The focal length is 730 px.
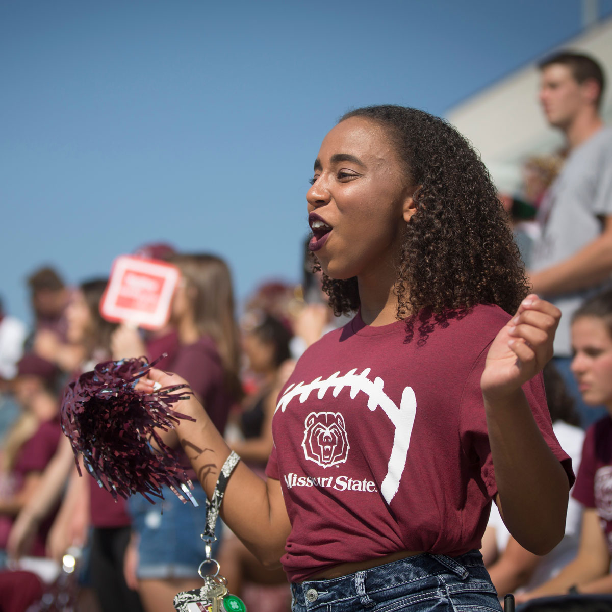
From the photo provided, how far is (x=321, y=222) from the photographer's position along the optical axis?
5.82 ft

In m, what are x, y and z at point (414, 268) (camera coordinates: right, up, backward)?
(0.25, 0.09, -1.69)

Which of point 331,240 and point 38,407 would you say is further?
point 38,407

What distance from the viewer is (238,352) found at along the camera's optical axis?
3.87m

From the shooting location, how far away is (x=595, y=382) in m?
2.90

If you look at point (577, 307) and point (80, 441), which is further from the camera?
point (577, 307)

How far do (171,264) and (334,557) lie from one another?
2.76m

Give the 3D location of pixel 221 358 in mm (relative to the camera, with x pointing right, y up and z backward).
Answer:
(-426, -264, -3707)

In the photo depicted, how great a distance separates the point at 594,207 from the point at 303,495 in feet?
8.52

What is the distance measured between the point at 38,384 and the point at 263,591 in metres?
2.51

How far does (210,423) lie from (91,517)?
224cm

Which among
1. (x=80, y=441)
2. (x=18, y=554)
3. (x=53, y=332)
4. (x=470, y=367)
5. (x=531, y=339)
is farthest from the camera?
(x=53, y=332)

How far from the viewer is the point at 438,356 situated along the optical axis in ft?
5.03

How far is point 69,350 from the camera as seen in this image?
6691 millimetres

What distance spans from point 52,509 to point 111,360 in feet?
11.5

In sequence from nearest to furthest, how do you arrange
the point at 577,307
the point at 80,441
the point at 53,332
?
the point at 80,441
the point at 577,307
the point at 53,332

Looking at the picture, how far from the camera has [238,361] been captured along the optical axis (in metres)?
3.87

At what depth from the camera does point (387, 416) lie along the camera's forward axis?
1.53 metres

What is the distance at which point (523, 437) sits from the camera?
1.32 m

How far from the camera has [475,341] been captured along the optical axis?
60.3 inches

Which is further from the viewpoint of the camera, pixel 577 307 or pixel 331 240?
pixel 577 307

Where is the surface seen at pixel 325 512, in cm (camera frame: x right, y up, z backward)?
(4, -45, -159)

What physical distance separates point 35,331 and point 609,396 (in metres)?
6.27
